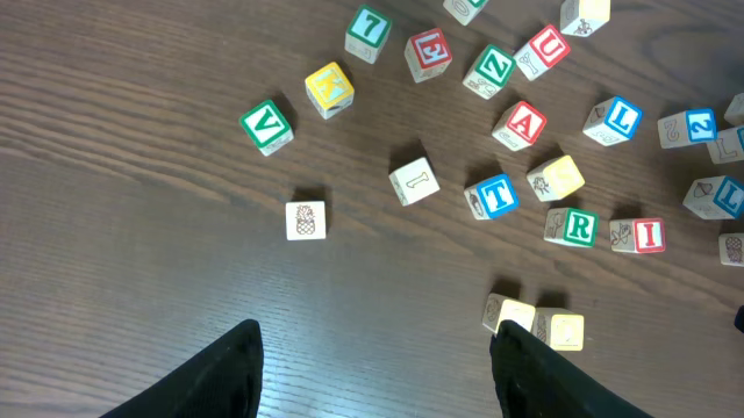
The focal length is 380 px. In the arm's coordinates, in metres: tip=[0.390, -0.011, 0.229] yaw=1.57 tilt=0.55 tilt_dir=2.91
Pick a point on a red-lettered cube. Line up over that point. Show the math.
Red-lettered cube: pixel (523, 122)
Where the gripper would land: (334, 269)
Gap right in the picture ≈ 0.159 m
Gap up in the picture ≈ 0.128 m
Picture right, in the arm's axes = (cos(yaw), sin(yaw)) = (cos(1.57), sin(1.57)) = (0.001, 1.000)
Picture up, in the arm's axes = (-sin(yaw), cos(yaw)) = (-1.000, 0.001)
Move = gap right × picture right + gap up × picture up = 0.159 × (0.001, 1.000) + 0.128 × (-1.000, 0.001) = (-0.128, 0.159) m
New position = tip + move = (0.390, -0.011) + (-0.128, 0.159) = (0.262, 0.148) m
Distance to move = √((-0.128)² + 0.159²) = 0.204 m
Lined up before moving (within 0.02 m)? 0.204 ≥ 0.02, so no
